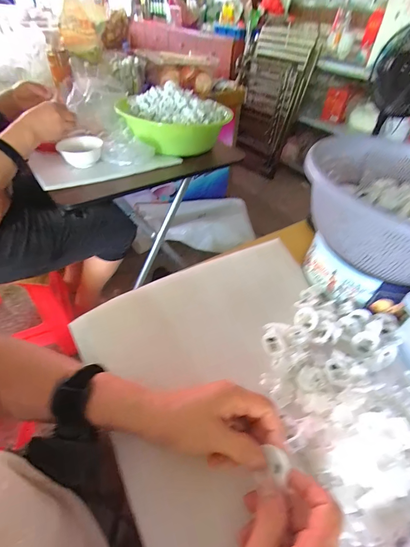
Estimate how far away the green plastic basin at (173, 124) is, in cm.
90.5
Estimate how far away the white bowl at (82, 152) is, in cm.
78.7
